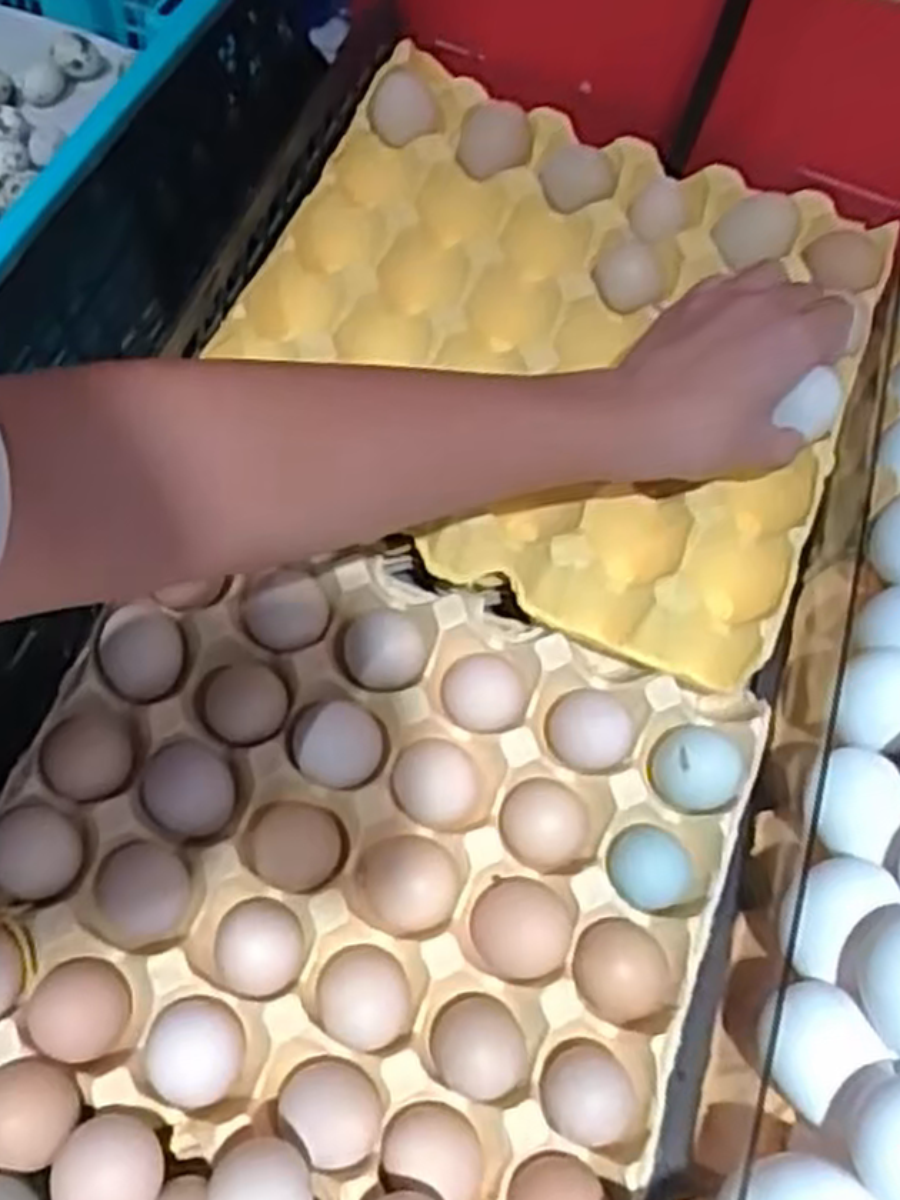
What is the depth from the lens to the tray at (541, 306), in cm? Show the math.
Edges: (260, 266), (830, 476)
Real size parallel to the image plane ≈ 30.4 cm
Apparent size = √((830 − 260)² + (476 − 266)²) = 607 px
Focal length ≈ 1080 px
Distance from the camera = focal length × real size / apparent size = 1080 × 30.4 / 607 = 54.1 cm
